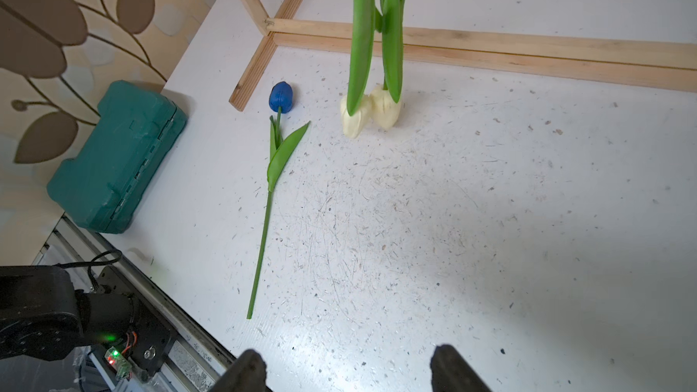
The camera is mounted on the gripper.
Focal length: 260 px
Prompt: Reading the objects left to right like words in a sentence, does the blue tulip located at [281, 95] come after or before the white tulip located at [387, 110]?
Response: before

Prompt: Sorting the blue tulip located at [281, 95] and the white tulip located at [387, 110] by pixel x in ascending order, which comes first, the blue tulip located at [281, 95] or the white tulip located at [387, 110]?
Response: the blue tulip

